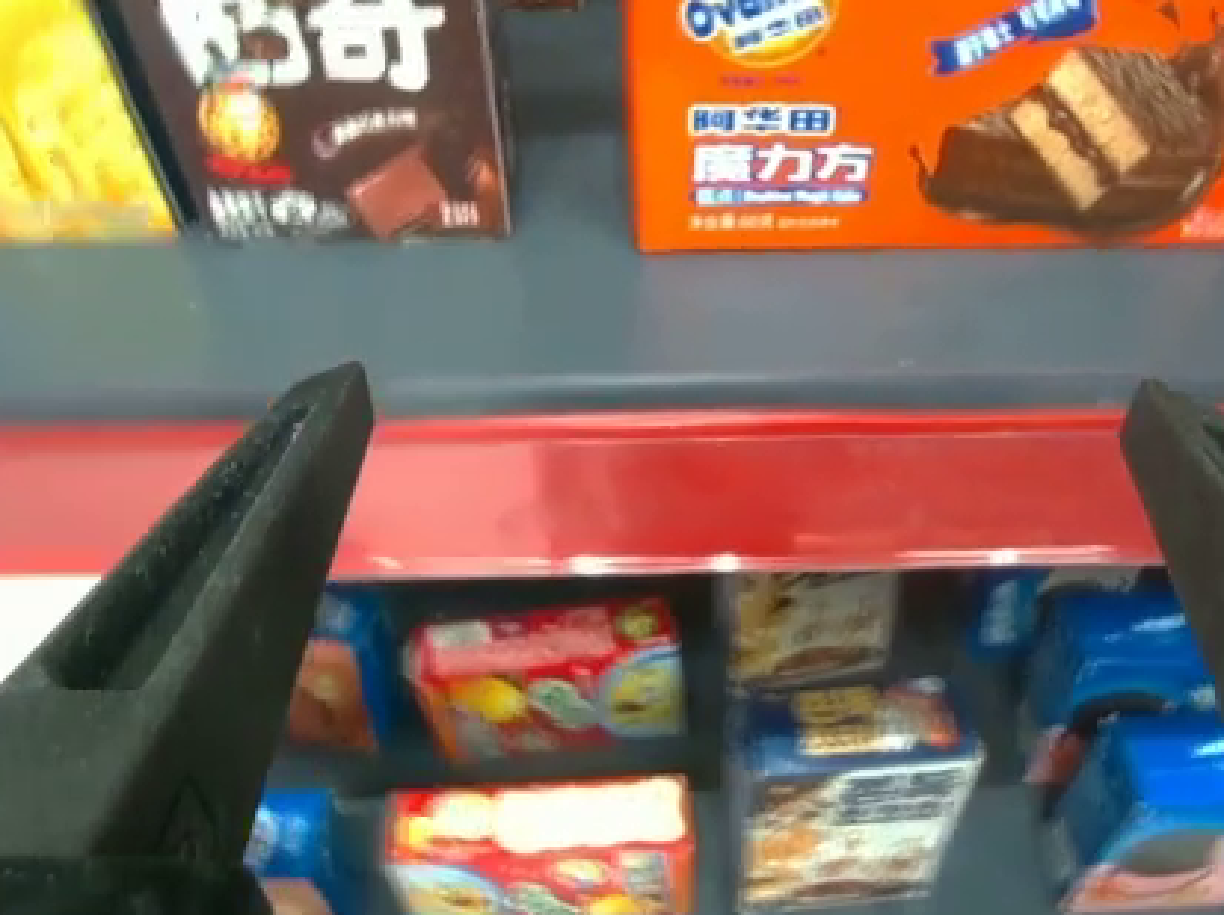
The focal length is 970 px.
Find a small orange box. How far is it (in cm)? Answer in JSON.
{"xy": [529, 854], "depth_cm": 46.8}
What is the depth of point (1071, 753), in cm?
54.1
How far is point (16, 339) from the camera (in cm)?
24.9
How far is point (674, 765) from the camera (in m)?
0.567
